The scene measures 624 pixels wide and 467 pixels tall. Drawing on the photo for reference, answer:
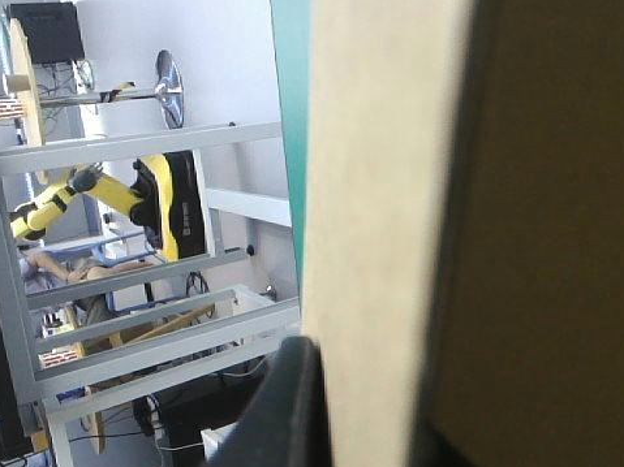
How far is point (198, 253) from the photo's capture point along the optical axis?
332.3cm

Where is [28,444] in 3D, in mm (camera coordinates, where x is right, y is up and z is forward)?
(-719, -535, 1681)

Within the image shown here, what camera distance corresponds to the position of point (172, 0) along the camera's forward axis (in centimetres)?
316.5

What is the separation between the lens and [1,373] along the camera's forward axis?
5.147 feet

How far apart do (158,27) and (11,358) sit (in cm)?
234.6

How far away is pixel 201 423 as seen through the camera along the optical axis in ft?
7.095

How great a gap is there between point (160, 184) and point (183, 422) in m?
1.543

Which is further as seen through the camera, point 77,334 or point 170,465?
point 77,334

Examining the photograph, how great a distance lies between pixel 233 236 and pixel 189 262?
314 mm

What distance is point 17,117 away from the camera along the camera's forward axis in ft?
10.475

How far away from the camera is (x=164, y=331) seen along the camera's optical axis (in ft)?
9.364

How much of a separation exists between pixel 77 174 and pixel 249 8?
4.628ft

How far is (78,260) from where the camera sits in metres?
3.816

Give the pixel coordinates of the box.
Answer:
[381, 168]

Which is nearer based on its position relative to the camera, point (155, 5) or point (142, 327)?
point (142, 327)

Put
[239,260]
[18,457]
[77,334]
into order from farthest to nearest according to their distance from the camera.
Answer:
[239,260] > [77,334] > [18,457]

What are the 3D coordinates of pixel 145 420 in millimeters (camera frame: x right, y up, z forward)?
(-571, -644, 2257)

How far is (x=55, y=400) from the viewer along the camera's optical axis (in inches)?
70.63
